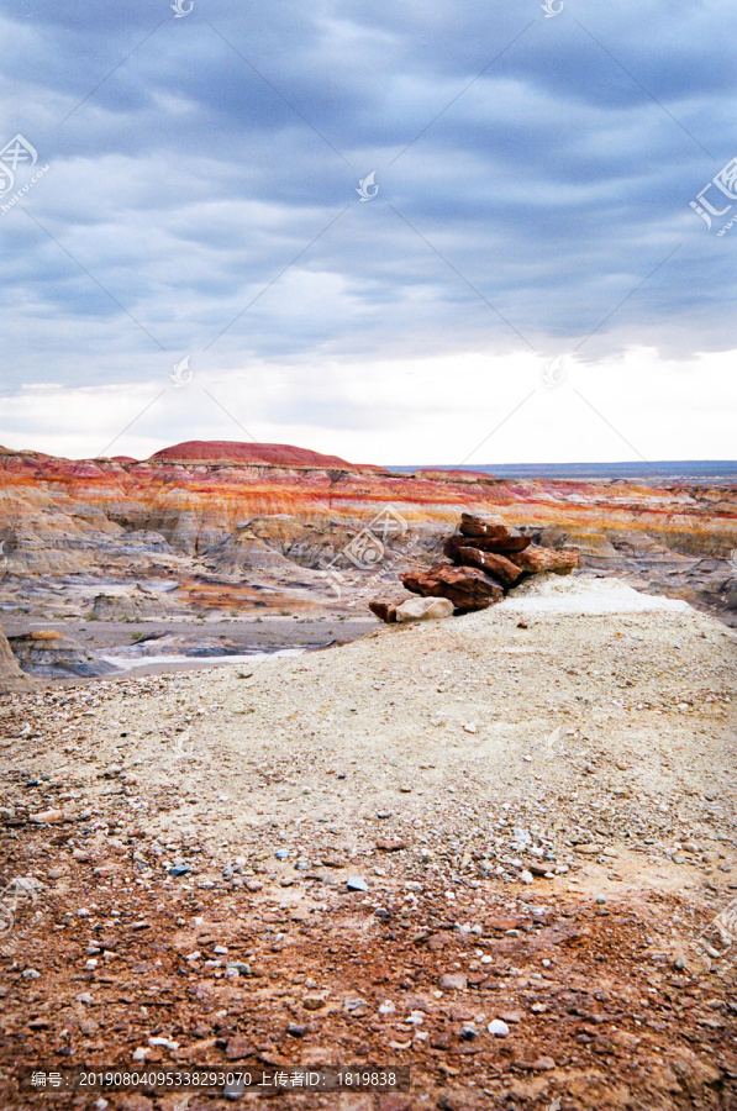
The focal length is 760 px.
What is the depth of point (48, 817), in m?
7.887
